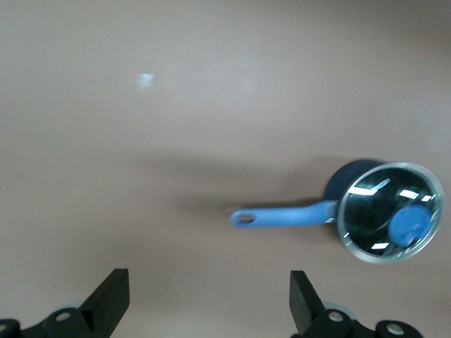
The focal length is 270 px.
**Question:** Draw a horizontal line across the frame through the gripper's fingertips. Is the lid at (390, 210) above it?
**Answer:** yes

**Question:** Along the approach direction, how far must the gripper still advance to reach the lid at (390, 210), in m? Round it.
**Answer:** 0.28

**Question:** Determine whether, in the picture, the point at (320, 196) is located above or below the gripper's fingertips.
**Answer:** above

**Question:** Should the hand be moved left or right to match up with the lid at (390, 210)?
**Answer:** right

